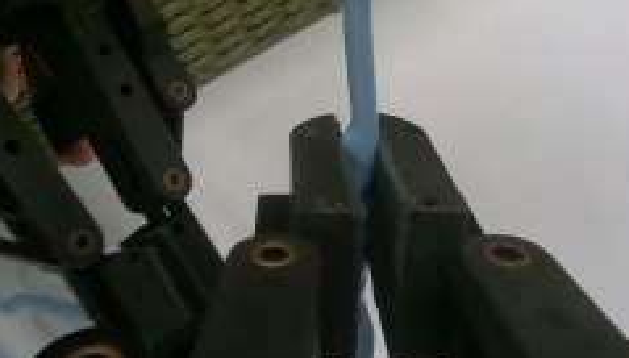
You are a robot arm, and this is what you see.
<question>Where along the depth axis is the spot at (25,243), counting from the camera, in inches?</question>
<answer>4.7 inches</answer>
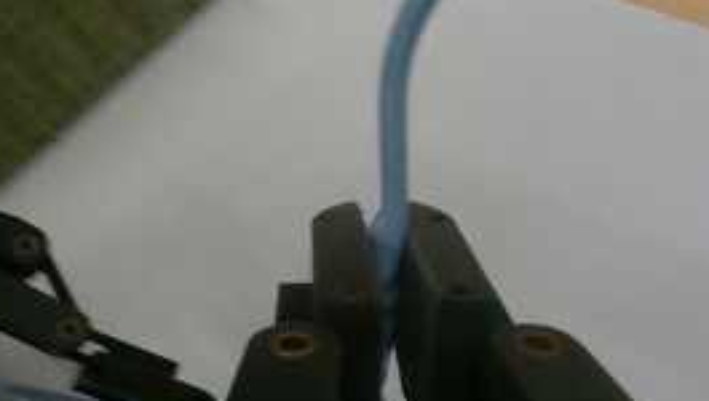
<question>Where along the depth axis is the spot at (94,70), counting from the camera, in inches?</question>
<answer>11.5 inches</answer>
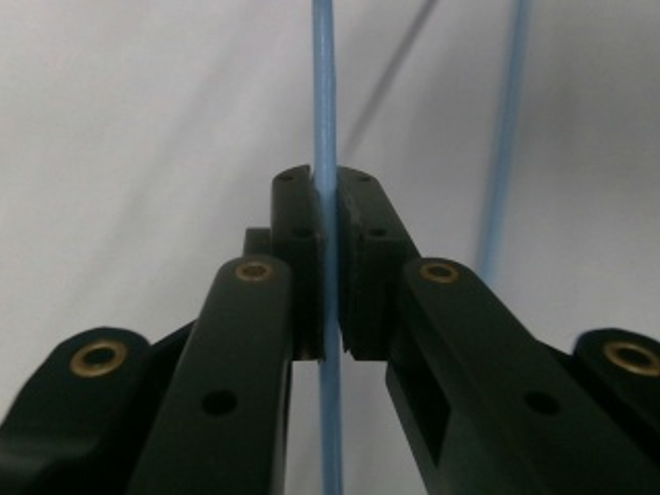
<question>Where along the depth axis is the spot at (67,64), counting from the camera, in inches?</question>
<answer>6.3 inches</answer>
